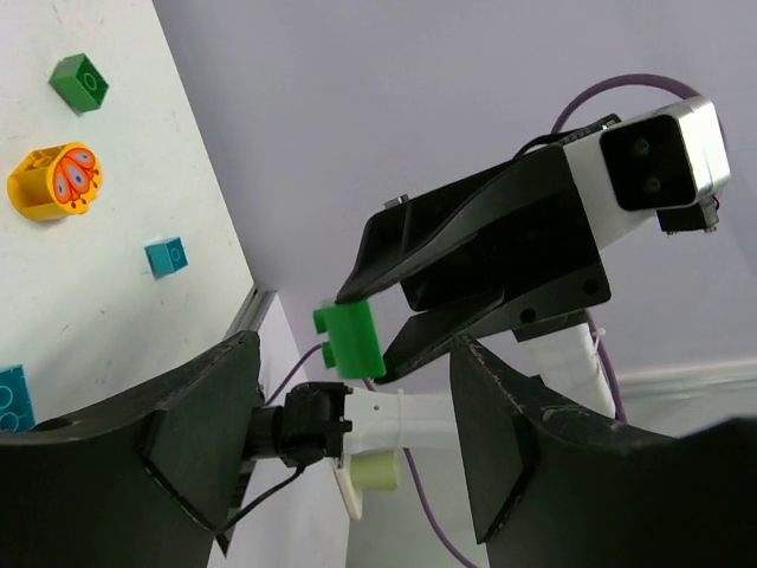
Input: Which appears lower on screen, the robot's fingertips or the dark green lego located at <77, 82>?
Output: The robot's fingertips are lower in the 2D image.
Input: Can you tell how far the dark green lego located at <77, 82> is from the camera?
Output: The dark green lego located at <77, 82> has a depth from the camera of 37 centimetres.
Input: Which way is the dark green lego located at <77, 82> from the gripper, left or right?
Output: The side of the gripper that the dark green lego located at <77, 82> is on is the left.
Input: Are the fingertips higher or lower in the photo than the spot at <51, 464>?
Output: In the photo, the fingertips appear higher than the spot at <51, 464>.
